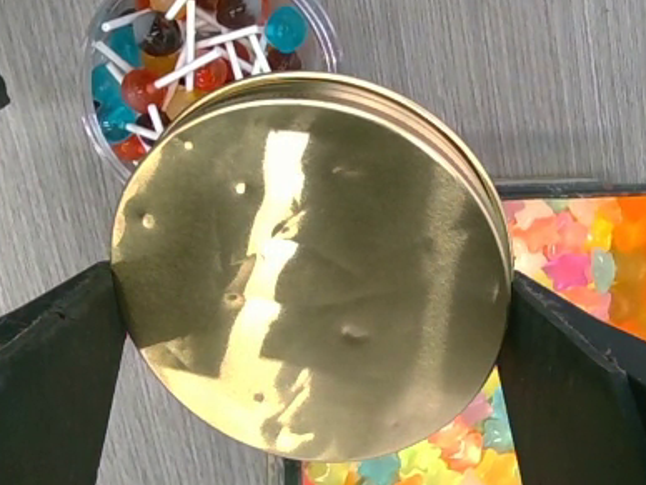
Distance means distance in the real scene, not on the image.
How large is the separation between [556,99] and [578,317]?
0.21 meters

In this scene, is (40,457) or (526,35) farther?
(526,35)

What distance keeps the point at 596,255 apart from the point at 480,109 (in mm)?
88

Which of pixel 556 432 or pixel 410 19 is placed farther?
pixel 410 19

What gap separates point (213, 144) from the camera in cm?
11.9

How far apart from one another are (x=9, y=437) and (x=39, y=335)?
16 mm

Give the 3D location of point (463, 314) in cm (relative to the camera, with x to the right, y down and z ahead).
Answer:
(2.7, 1.4, 12.7)

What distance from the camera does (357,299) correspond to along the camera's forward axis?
129 mm

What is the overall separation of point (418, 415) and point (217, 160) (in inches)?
2.63

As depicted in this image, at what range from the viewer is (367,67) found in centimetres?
27.0

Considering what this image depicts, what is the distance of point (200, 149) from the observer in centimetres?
12.0

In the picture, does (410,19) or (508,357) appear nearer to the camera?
(508,357)

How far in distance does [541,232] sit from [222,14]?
17.2 cm

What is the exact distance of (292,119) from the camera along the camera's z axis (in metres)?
0.12

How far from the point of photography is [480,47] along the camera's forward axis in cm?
28.3

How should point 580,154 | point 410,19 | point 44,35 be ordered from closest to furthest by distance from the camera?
1. point 44,35
2. point 410,19
3. point 580,154

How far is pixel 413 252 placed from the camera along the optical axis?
0.12m

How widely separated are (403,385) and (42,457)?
0.07 meters

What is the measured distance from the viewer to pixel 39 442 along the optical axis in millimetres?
102

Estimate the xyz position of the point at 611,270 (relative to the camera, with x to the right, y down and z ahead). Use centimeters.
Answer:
(13.6, 1.3, 30.6)

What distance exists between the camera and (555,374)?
0.11 meters

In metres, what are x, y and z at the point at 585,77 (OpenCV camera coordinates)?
(0.123, -0.078, 0.301)

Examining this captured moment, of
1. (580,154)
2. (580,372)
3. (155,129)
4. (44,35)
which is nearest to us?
(580,372)
